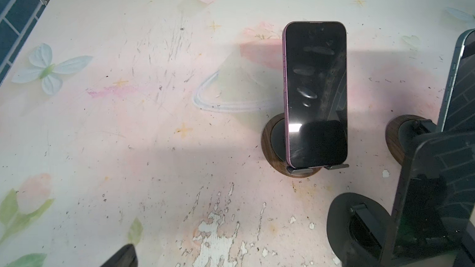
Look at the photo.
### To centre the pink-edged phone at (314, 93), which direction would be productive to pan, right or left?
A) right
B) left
A)

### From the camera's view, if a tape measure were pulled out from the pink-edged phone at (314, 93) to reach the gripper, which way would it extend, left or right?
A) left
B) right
A)

